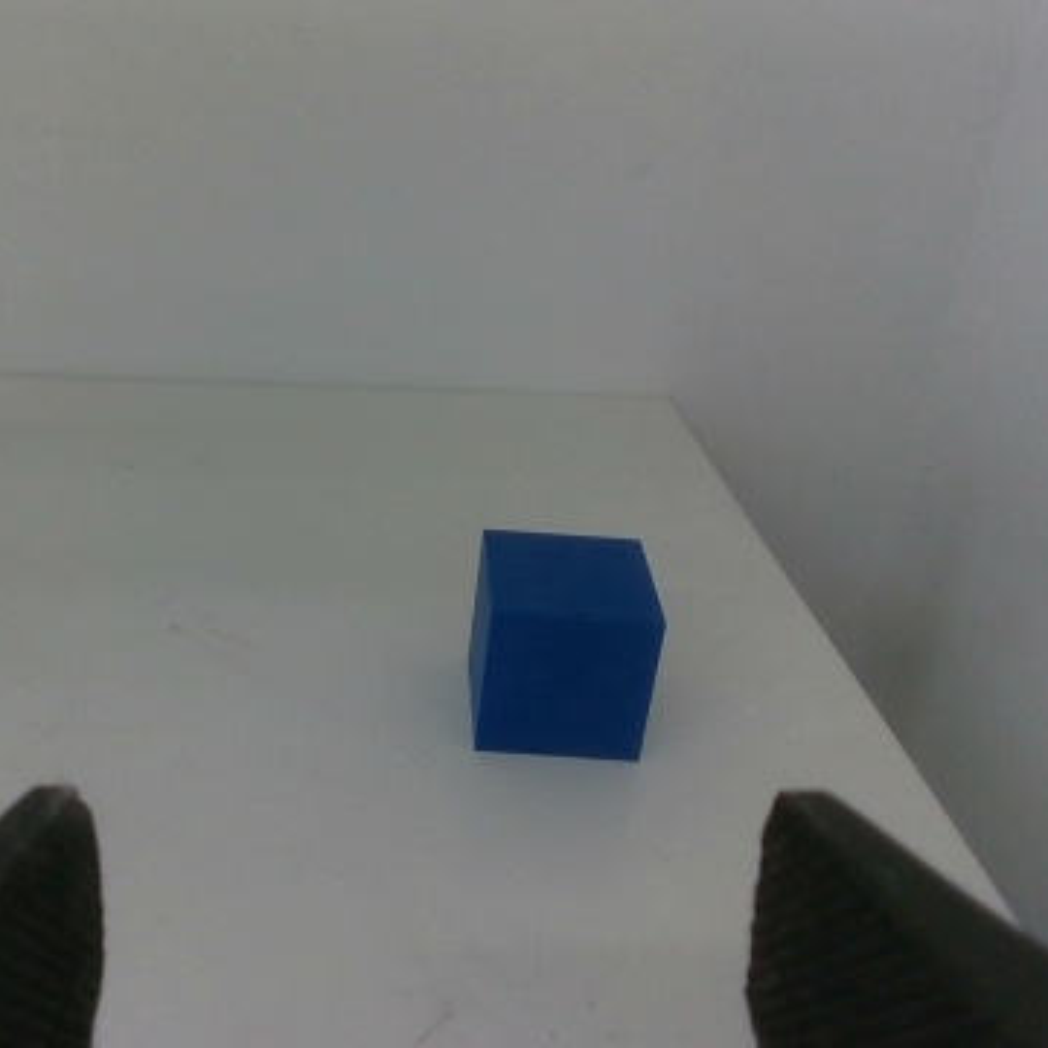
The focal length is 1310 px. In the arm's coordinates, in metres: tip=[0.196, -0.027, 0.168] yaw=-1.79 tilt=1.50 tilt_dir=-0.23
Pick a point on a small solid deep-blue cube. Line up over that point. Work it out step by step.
Small solid deep-blue cube: pixel (560, 641)
Spot straight below the gripper: below the image
Gap right in the image ≈ 0.054 m
Gap up in the image ≈ 0.230 m
Image right, in the arm's axes = (cos(yaw), sin(yaw)) = (cos(-1.79), sin(-1.79)) = (-0.217, -0.976)
Image up, in the arm's axes = (-sin(yaw), cos(yaw)) = (0.976, -0.217)
Move = gap right × image right + gap up × image up = 0.054 × (-0.217, -0.976) + 0.230 × (0.976, -0.217) = (0.213, -0.103) m
Target = tip + move = (0.196, -0.027) + (0.213, -0.103) = (0.409, -0.130) m
Distance to move = √(0.213² + (-0.103)²) = 0.237 m
Lined up before the move (within 0.02 m)? 0.237 ≥ 0.02, so no
